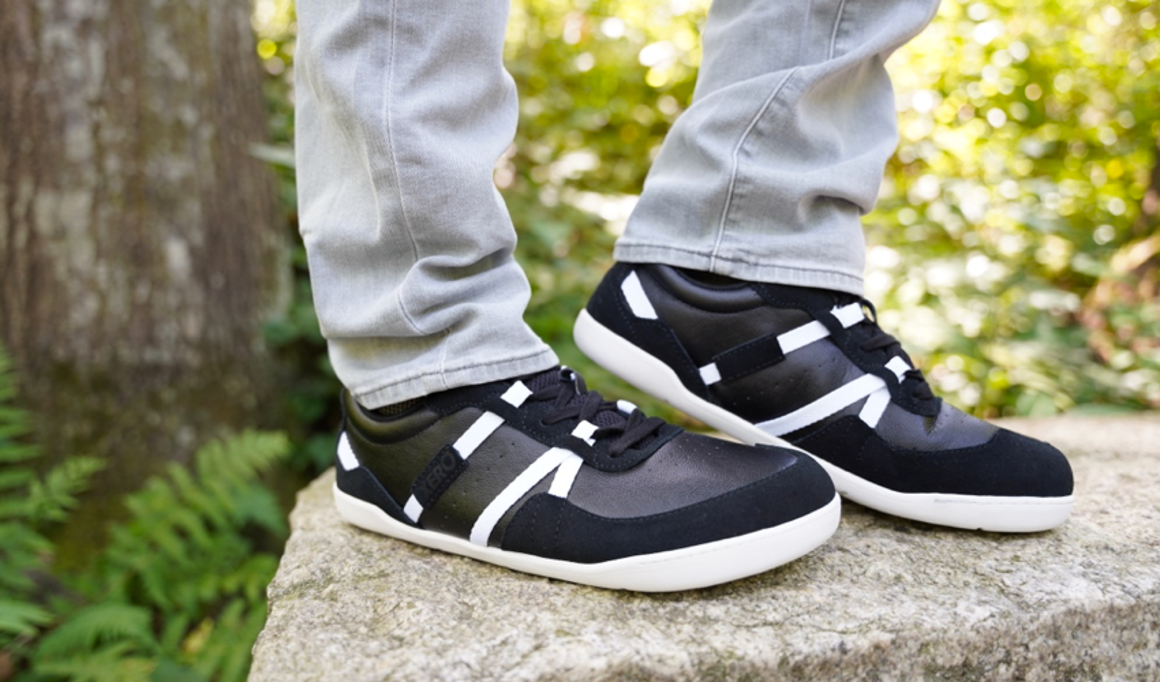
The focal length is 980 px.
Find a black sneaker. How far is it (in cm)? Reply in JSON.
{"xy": [576, 487], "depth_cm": 53.5}
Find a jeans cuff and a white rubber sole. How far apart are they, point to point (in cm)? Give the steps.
Jeans cuff: at (738, 266), depth ≈ 60.7 cm
White rubber sole: at (629, 568), depth ≈ 51.0 cm
Offset in the image plane ≈ 17.9 cm
Depth offset = 60.7 - 51.0 = 9.7 cm
Straight-line distance = √(offset in the image plane² + depth offset²) = √(17.9² + 9.7²) = 20.4 cm
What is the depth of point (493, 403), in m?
0.556
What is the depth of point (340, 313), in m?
0.570
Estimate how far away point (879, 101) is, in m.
0.643
